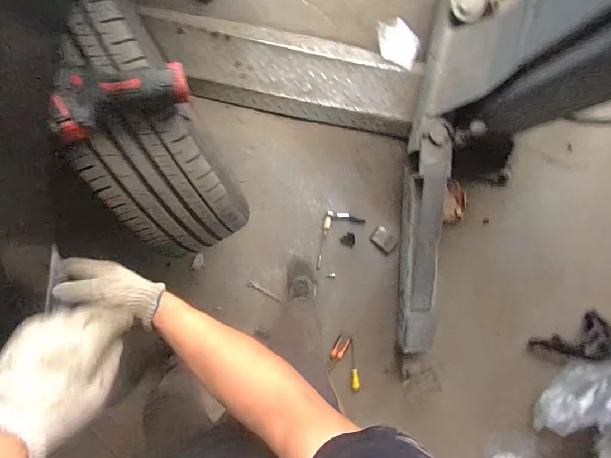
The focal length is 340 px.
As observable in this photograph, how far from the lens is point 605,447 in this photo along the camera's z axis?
4.370ft

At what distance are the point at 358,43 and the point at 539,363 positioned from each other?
55.97 inches

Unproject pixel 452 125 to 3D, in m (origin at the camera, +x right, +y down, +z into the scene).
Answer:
(0.437, -0.306, 1.036)

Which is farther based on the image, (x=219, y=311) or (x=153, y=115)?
(x=219, y=311)

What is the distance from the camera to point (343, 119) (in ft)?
4.056

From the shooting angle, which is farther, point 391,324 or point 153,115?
point 391,324

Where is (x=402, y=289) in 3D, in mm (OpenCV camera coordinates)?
(342, 217, 1207)

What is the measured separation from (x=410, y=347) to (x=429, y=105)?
2.654ft

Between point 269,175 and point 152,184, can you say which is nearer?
point 152,184

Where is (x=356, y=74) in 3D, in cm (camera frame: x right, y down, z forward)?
(17.7, -53.4, 121.4)

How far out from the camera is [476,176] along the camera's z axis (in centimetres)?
126.3

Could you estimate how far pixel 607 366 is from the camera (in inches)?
48.92

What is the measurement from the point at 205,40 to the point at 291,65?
0.298 meters

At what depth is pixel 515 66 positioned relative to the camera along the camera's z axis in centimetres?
83.6

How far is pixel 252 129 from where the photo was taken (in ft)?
4.081

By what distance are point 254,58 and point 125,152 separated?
80.1 centimetres

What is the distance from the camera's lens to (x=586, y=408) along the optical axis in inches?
52.14

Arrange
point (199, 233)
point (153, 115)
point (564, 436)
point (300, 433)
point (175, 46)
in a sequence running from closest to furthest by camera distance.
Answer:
point (300, 433)
point (153, 115)
point (199, 233)
point (175, 46)
point (564, 436)

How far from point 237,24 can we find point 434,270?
1.068 m

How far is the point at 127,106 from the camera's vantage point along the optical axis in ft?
1.639

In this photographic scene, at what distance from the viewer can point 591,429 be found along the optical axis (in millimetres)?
1333

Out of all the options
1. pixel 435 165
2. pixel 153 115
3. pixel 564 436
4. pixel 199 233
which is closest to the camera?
pixel 153 115

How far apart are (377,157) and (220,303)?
30.81 inches
